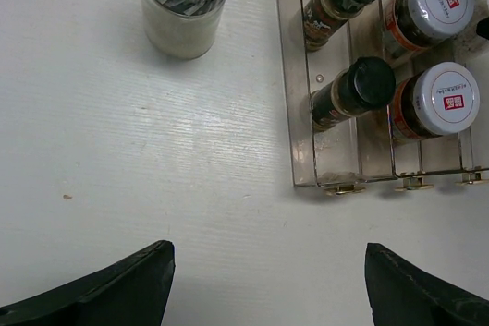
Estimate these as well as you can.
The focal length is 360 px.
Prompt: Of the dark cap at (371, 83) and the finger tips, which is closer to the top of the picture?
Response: The dark cap at (371, 83)

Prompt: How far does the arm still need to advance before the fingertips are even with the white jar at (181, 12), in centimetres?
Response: 18.2 cm

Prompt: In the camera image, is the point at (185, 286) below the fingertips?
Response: Yes

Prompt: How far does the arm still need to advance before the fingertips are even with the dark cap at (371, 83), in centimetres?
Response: 16.6 cm

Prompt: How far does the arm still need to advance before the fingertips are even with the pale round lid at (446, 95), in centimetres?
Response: 18.9 cm

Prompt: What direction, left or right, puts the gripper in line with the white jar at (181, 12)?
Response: Left

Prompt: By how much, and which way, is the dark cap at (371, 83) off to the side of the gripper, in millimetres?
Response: 73 mm to the right

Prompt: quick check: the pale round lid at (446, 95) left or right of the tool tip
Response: Right

